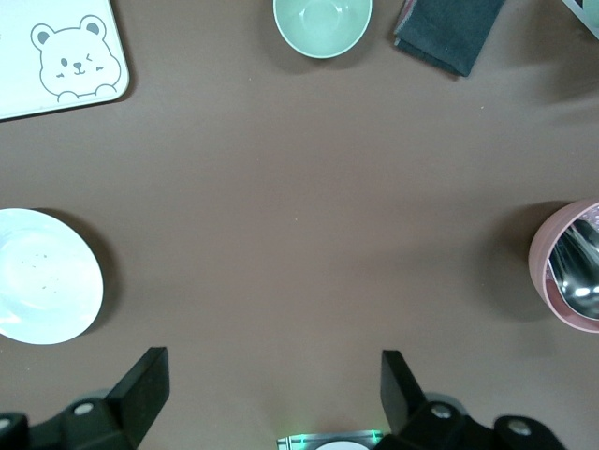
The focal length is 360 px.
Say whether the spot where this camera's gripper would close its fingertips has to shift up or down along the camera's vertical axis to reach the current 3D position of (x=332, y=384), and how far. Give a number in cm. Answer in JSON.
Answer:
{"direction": "down", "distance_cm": 21.6}

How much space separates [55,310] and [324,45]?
22.98 inches

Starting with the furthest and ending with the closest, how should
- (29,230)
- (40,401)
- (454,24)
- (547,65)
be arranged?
(40,401) > (29,230) > (547,65) > (454,24)

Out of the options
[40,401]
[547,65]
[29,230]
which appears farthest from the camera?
[40,401]

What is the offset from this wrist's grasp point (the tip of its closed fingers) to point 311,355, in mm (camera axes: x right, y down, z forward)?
(27, 160, 452)

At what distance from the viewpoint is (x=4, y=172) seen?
545mm

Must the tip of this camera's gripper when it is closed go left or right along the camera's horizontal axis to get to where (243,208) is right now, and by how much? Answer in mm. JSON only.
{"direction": "left", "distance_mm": 78}

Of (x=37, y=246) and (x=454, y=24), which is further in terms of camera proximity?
(x=37, y=246)

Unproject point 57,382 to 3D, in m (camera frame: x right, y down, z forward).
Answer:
(-0.433, 0.275, 0.635)

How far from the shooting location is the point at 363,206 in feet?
1.805

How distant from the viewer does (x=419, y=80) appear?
504 mm

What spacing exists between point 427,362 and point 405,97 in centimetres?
43.2

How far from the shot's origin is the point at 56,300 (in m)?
0.585

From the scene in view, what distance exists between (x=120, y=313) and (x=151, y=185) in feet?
0.746

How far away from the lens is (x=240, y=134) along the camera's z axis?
20.70 inches

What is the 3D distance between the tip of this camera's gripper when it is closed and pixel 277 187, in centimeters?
40.0

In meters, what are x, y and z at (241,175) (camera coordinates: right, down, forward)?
(-0.091, -0.075, 0.541)

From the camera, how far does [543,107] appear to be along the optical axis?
51.1 cm

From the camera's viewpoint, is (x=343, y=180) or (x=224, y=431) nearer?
(x=343, y=180)

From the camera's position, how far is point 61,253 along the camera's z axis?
0.565 metres

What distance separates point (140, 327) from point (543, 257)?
0.621 metres

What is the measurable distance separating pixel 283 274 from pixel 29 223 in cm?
39.1

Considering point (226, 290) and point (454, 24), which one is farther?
point (226, 290)

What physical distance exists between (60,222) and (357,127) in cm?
45.7

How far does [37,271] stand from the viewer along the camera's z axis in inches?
22.58

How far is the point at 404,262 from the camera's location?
1.875 feet

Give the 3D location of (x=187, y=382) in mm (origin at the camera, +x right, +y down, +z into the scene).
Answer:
(-200, 274, 632)
